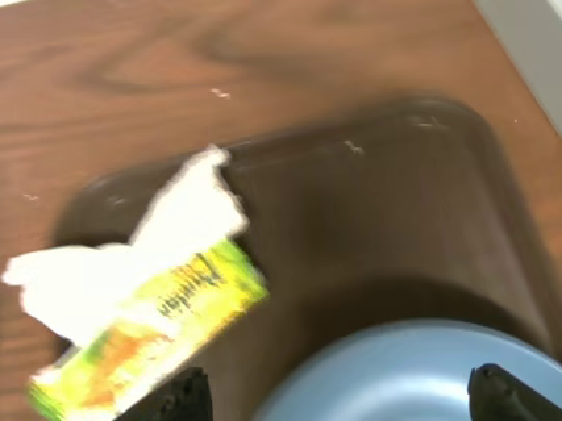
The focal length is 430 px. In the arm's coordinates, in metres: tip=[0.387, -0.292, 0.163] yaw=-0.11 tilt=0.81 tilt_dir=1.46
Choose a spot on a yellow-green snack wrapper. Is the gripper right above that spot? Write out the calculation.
Yellow-green snack wrapper: pixel (195, 296)
Spot straight below the gripper: (334, 393)
Gap right in the picture: about -0.084 m
Gap up in the picture: about 0.053 m
Picture right, in the arm's axes = (cos(yaw), sin(yaw)) = (cos(-0.11), sin(-0.11)) = (0.994, -0.110)
Picture up, in the arm's axes = (-sin(yaw), cos(yaw)) = (0.110, 0.994)
Move = gap right * picture right + gap up * picture up = -0.084 * (0.994, -0.110) + 0.053 * (0.110, 0.994) = (-0.078, 0.062) m
Goal = tip + move = (0.387, -0.292) + (-0.078, 0.062) = (0.309, -0.230) m
Distance to move = sqrt((-0.078)^2 + 0.062^2) = 0.100 m
Lined up (within 0.02 m)? 0.100 >= 0.02, so no
